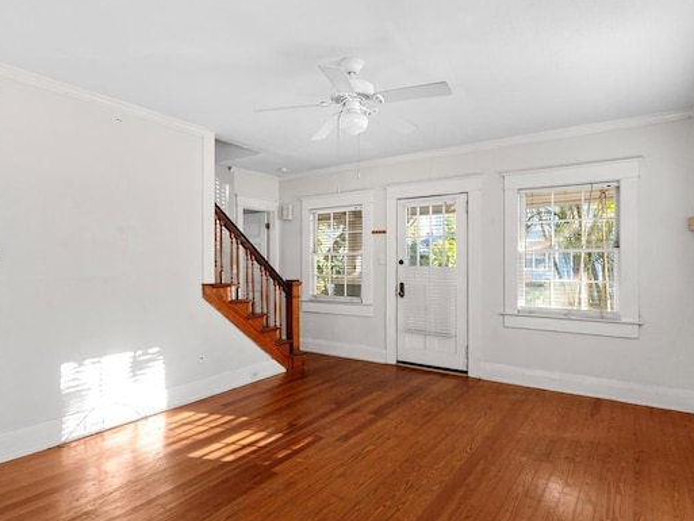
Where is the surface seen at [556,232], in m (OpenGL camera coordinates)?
(2.21, 0.30, -4.68)

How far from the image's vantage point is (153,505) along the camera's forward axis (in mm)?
2443

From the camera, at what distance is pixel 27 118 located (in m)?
3.15

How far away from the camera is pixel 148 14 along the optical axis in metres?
2.40

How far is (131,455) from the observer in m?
3.08

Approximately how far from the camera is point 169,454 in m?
3.10

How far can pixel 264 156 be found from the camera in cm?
554

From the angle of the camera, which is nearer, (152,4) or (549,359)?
(152,4)

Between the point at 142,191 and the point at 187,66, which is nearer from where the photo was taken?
the point at 187,66

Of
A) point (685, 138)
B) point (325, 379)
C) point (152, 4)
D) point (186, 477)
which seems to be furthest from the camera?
point (325, 379)

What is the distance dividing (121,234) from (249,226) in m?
3.17

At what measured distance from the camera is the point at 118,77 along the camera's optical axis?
10.5 feet

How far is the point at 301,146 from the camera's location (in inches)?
202

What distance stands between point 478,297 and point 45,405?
168 inches

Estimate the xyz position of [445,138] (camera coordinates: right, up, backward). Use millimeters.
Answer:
(1087, 1345, -4873)

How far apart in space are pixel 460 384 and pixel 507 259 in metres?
1.49

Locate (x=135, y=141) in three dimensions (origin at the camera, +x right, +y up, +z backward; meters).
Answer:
(-1.87, 1.05, -3.84)

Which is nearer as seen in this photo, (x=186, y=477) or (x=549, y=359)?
(x=186, y=477)

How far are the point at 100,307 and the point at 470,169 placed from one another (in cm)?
409

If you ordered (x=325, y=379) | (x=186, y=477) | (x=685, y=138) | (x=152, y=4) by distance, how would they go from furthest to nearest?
(x=325, y=379) → (x=685, y=138) → (x=186, y=477) → (x=152, y=4)

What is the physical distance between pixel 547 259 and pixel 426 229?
144 centimetres

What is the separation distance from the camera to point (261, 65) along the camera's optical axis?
3.02 metres

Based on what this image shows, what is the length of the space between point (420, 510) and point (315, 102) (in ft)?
10.1
